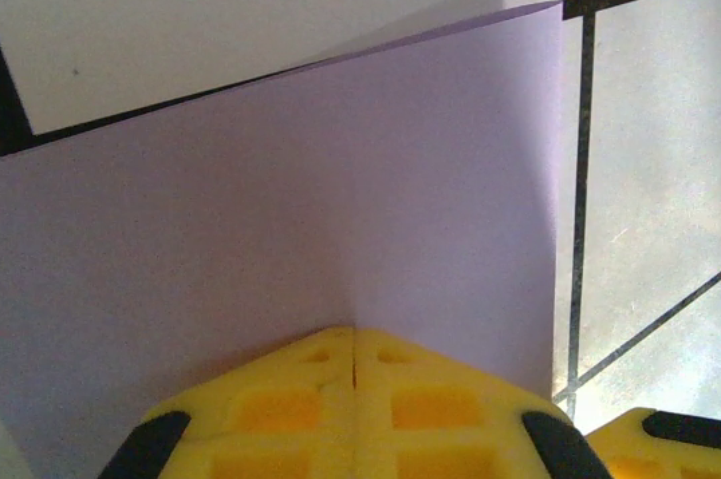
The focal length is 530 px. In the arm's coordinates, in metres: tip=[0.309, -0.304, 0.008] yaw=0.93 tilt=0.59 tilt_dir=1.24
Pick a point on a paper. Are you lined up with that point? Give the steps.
Paper: at (105, 266)
Where the gripper would land: (345, 353)
Error right in the image ≈ -0.037 m
Error up in the image ≈ 0.027 m
Image right, in the arm's axes = (cos(yaw), sin(yaw)) = (cos(0.93), sin(0.93)) = (0.598, 0.802)
Image up, in the arm's axes = (-sin(yaw), cos(yaw)) = (-0.802, 0.598)
Move = error right × image right + error up × image up = -0.037 × (0.598, 0.802) + 0.027 × (-0.802, 0.598) = (-0.044, -0.014) m
Target = tip + move = (0.309, -0.304) + (-0.044, -0.014) = (0.265, -0.318) m
Distance to move = √((-0.044)² + (-0.014)²) = 0.046 m
Lined up (within 0.02 m)? 0.046 ≥ 0.02, so no
